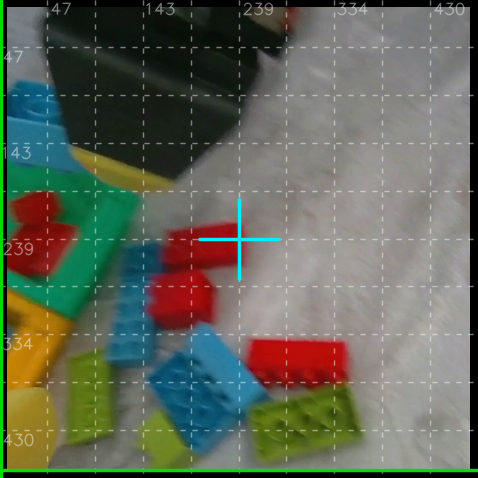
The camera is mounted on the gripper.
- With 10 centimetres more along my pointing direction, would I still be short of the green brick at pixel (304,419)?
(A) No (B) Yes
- (B)
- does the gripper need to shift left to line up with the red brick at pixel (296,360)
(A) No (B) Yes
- (A)
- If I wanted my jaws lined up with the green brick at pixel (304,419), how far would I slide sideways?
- 1.9 centimetres right
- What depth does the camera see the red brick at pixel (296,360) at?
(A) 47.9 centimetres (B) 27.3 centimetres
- (B)
